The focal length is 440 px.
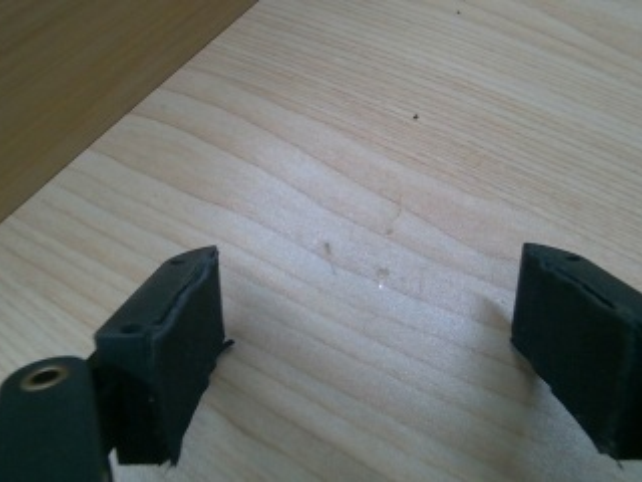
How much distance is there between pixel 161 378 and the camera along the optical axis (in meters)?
0.062

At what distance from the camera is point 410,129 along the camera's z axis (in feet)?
0.448

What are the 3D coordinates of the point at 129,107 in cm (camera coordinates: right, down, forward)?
(-6.2, -4.3, 14.2)

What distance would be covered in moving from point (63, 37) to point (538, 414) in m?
0.149

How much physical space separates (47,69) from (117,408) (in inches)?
3.80

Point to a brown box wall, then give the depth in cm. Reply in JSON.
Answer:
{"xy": [17, 91], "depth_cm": 11.1}

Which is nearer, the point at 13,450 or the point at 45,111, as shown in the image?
the point at 13,450

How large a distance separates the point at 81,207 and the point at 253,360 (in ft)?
0.222

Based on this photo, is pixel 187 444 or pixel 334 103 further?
pixel 334 103

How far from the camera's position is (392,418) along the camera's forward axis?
3.75 inches

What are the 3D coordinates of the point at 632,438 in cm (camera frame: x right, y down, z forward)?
(4.6, 2.9, 6.3)

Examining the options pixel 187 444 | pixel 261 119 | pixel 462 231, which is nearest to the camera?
pixel 187 444

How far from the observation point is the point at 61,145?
0.419 feet

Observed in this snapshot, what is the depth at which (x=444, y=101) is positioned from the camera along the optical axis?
0.143 meters

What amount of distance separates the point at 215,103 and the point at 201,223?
0.153 ft

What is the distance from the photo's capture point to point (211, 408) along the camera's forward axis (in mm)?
97

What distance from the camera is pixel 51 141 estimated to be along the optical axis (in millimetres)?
124

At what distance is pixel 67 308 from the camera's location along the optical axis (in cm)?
10.9
